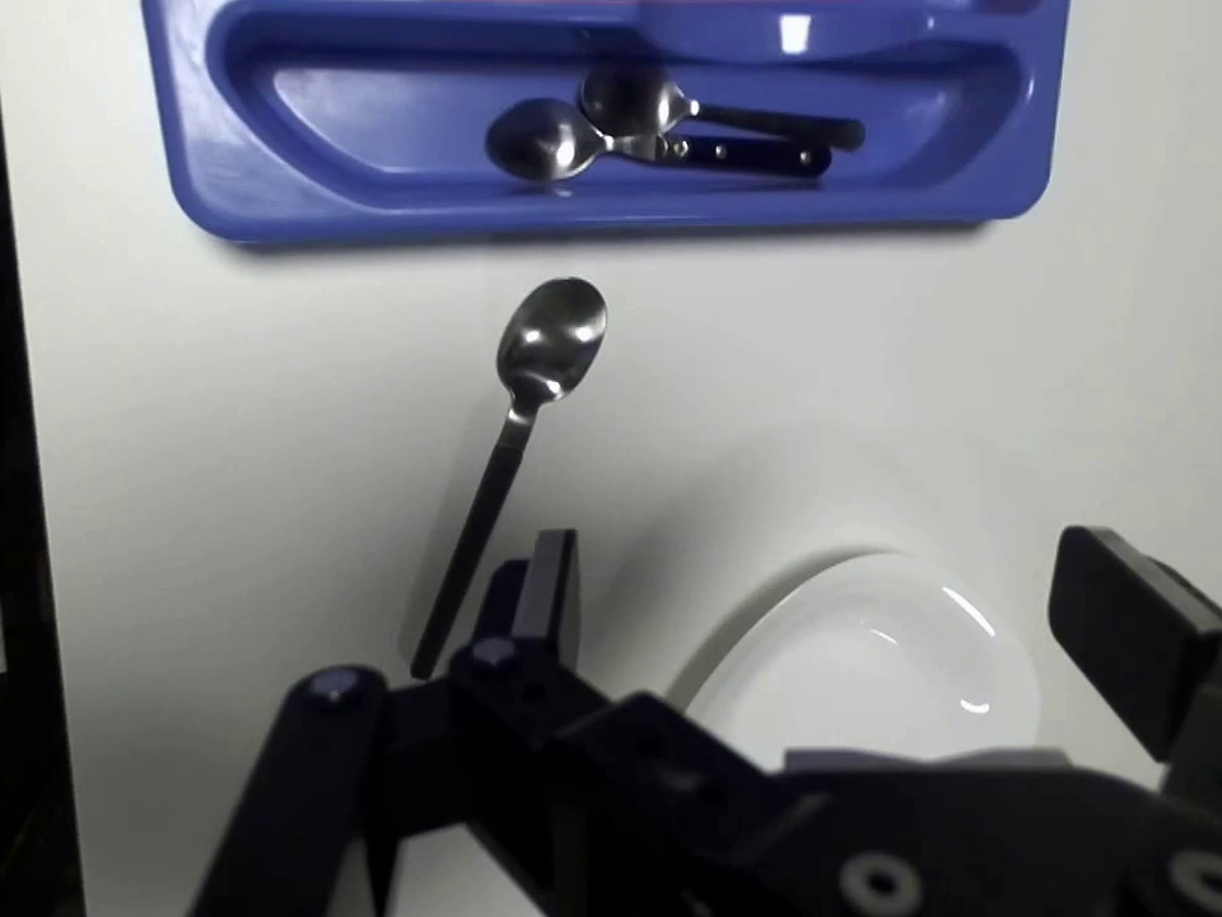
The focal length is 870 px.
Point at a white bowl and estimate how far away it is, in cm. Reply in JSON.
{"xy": [875, 674], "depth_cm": 48.9}
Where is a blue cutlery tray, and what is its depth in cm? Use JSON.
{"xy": [350, 219], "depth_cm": 29.6}
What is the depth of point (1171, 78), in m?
0.452
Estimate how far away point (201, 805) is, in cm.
38.0
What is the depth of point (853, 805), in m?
0.080
